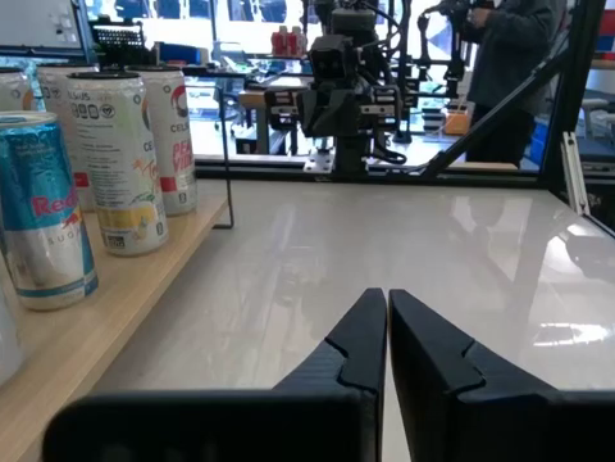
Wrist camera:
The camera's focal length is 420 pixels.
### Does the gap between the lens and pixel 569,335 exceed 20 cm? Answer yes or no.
Yes

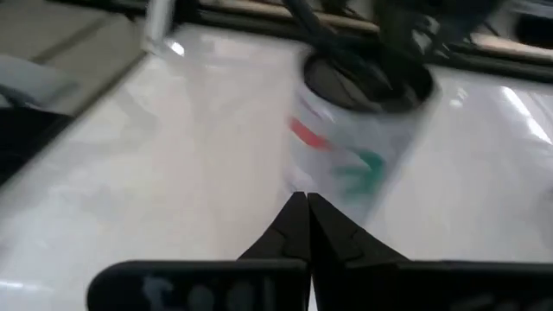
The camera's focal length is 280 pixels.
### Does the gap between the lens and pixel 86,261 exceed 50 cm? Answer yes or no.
No

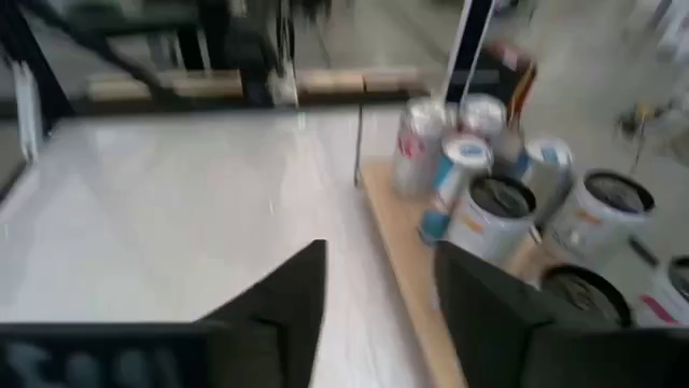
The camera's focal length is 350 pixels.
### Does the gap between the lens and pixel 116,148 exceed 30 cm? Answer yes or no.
Yes

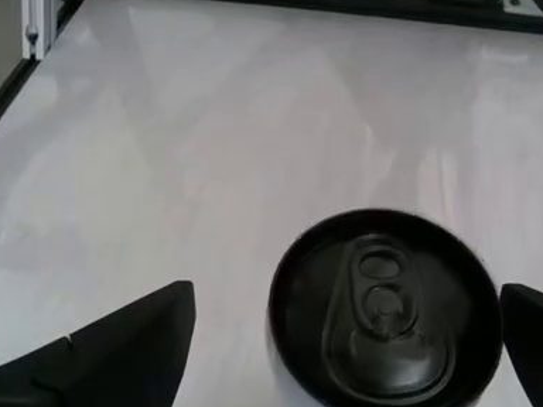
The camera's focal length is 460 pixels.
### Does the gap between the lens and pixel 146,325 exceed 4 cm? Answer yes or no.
Yes

